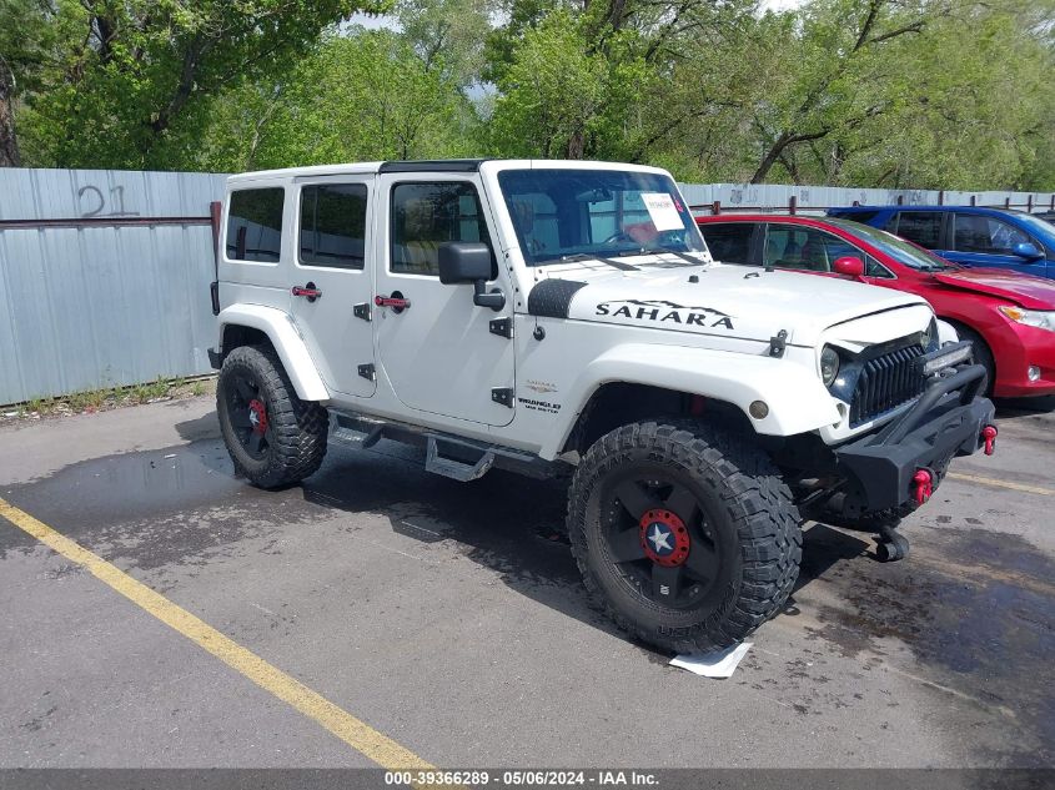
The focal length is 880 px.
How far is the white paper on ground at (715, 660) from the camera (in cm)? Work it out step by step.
Edge pixels: (669, 662), (751, 646)
Physical size ~ 35.7 cm
Size in pixels = sqrt((751 - 669)**2 + (662 - 646)**2) = 84 px
Depth = focal length * physical size / size in pixels = 880 * 35.7 / 84 = 374.0 cm
